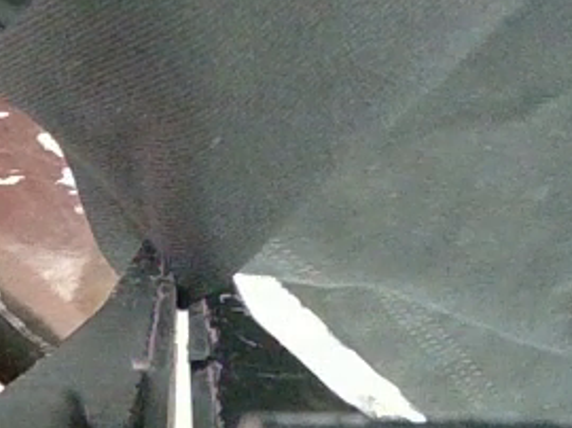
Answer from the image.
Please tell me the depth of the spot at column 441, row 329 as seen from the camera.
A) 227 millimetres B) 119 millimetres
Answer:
A
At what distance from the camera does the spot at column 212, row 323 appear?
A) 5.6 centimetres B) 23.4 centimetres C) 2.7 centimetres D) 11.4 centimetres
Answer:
D
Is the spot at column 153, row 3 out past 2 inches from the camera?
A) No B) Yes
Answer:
B
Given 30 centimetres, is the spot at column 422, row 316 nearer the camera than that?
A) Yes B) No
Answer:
A
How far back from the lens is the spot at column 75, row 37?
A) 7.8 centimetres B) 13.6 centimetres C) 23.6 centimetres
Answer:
B
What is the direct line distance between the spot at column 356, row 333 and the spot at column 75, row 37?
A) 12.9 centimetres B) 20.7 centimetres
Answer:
A
